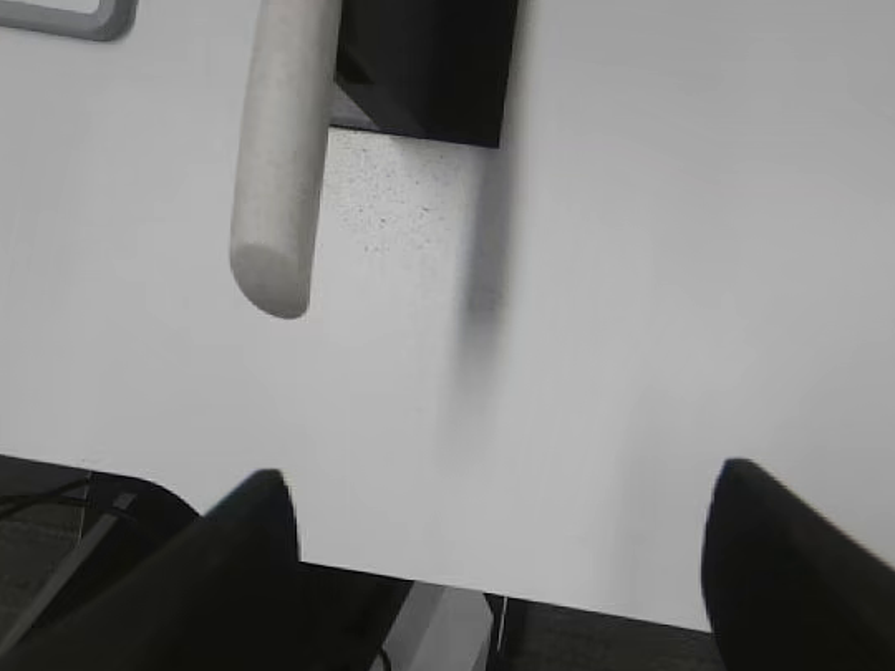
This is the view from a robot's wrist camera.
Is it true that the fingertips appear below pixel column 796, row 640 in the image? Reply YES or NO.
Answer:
NO
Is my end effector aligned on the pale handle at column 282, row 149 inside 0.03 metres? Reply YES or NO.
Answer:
NO
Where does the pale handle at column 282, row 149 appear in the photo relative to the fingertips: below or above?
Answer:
above
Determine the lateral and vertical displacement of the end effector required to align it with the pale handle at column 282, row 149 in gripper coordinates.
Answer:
0.051 metres left, 0.038 metres up
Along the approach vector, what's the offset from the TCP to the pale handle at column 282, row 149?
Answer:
approximately 0.100 metres
